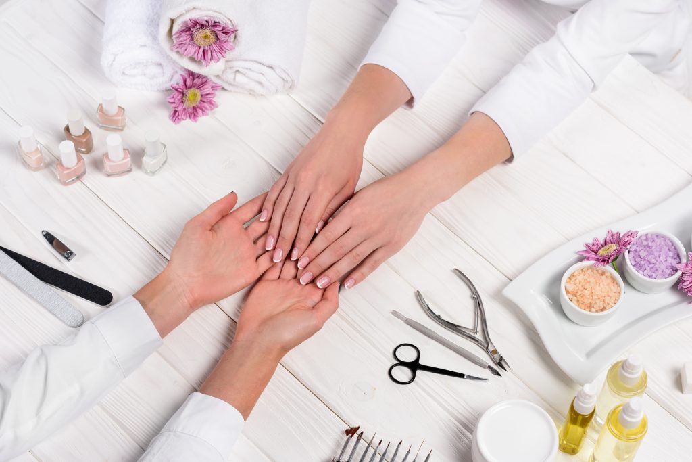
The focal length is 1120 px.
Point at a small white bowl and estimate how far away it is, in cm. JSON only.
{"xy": [582, 313], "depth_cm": 109.7}
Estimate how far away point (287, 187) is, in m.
1.15
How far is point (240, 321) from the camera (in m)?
1.10
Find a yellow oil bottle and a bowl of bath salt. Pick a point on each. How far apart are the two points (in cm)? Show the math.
Yellow oil bottle: at (578, 420), depth ~ 104.1 cm
Bowl of bath salt: at (590, 293), depth ~ 110.6 cm
Difference in the image plane ~ 11.7 cm
Depth difference = 110.6 - 104.1 = 6.5 cm
Distance = sqrt(difference in the image plane**2 + depth difference**2) = sqrt(11.7**2 + 6.5**2) = 13.4 cm
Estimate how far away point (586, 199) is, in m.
1.22
